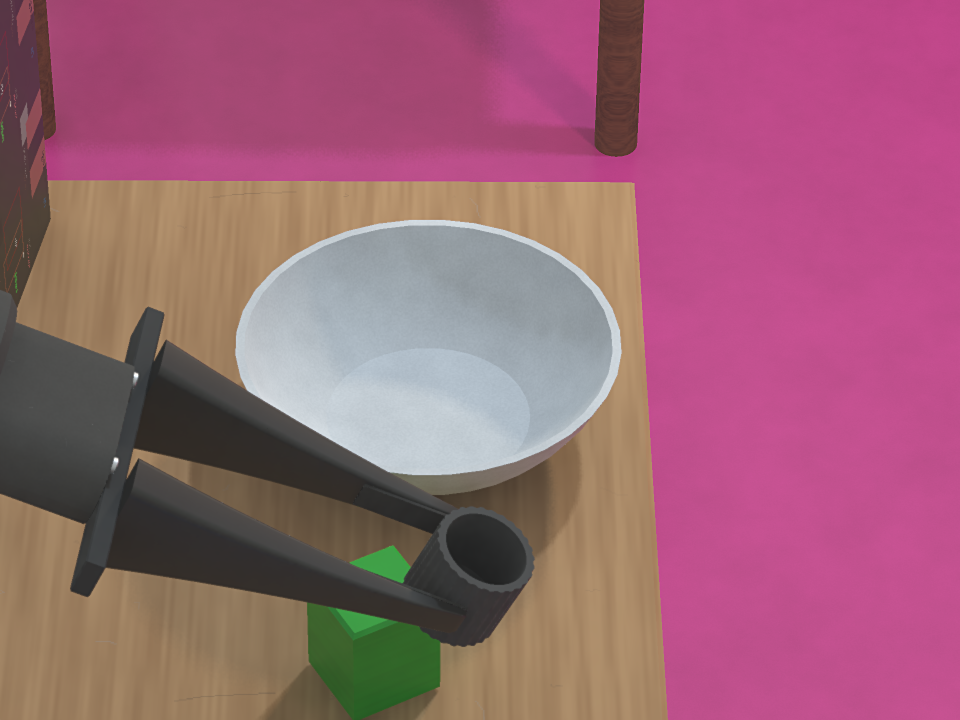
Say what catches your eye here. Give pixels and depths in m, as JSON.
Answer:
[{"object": "block", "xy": [372, 650], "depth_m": 1.202}]

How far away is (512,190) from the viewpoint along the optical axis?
142.3 centimetres

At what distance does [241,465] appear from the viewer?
1.123 m

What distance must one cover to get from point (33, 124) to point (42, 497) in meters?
0.313

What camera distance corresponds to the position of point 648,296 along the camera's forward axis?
2.371 metres

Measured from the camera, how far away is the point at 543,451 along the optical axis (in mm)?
1262

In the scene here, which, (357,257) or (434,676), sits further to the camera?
(357,257)

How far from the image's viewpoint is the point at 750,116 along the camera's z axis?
98.75 inches

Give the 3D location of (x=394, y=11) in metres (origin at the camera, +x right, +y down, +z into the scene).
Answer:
(-0.058, -0.237, 2.590)

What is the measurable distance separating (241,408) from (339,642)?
0.124 meters

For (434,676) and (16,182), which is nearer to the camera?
(434,676)

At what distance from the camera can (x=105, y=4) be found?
2.592 meters

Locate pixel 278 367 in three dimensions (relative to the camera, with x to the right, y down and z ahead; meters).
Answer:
(-0.070, 0.003, 1.317)

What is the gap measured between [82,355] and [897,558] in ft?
3.824

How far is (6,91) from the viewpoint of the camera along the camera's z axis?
4.317 feet

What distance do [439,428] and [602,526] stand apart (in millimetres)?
71

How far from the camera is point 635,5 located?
2.397m

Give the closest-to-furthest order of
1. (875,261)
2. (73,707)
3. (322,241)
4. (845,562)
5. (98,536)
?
(98,536) → (73,707) → (322,241) → (845,562) → (875,261)
